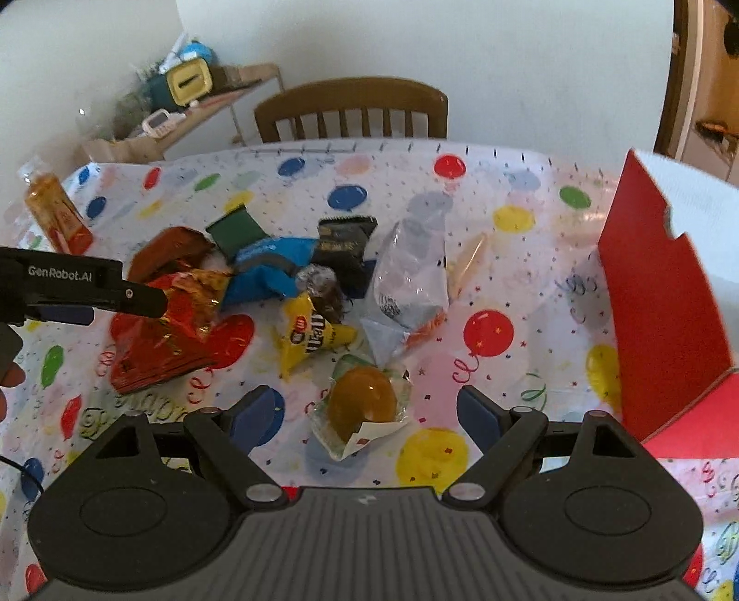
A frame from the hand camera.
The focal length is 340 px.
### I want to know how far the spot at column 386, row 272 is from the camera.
Somewhere near 9.1 in.

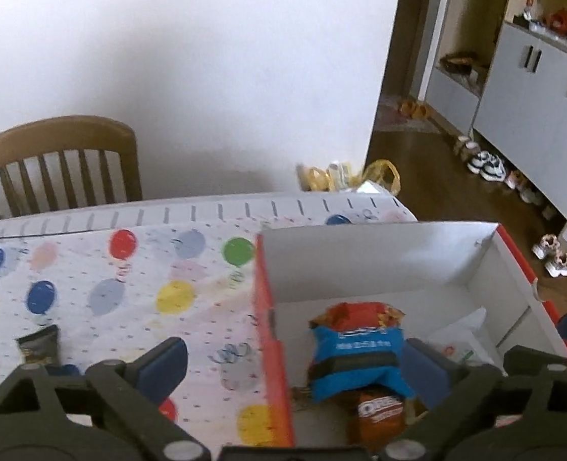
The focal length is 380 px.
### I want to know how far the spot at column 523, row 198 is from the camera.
Somewhere near 77.3 in.

